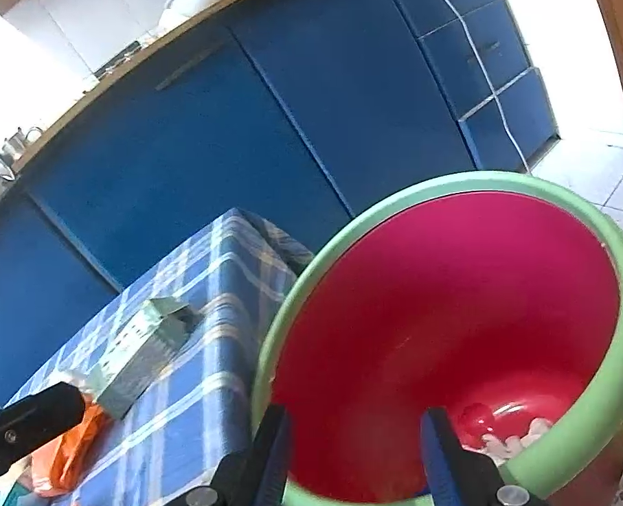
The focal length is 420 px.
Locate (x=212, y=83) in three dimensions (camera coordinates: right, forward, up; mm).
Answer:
(-186, 721, 315)

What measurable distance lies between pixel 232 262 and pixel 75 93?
1018 mm

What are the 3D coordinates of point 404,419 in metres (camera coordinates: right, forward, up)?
(0.083, 0.353, -0.150)

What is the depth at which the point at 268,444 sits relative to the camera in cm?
9.5

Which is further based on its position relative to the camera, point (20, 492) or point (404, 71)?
point (404, 71)

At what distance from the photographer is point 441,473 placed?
0.086 meters

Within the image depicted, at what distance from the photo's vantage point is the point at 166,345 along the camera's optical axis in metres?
0.290

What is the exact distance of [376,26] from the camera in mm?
828

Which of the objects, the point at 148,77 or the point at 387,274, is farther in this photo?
the point at 148,77

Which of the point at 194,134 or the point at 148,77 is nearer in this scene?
the point at 148,77

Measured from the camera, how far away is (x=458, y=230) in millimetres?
301

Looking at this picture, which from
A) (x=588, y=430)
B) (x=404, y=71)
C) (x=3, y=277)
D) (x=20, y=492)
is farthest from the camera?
(x=404, y=71)

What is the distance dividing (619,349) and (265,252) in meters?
0.350

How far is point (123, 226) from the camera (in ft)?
2.339

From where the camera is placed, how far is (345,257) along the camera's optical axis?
0.325 metres

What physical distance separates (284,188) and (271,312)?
0.521 meters

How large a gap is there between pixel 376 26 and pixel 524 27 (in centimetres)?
51.9

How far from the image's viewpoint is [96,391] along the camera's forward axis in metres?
0.270

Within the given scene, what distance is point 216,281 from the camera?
341mm

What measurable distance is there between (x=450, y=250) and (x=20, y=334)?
764 mm

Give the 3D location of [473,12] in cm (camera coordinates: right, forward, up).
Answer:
(40.0, 92.5, 65.1)

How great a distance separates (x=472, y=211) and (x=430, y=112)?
748 millimetres

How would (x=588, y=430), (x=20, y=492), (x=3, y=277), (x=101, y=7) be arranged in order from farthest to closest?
(x=101, y=7) > (x=3, y=277) > (x=20, y=492) > (x=588, y=430)
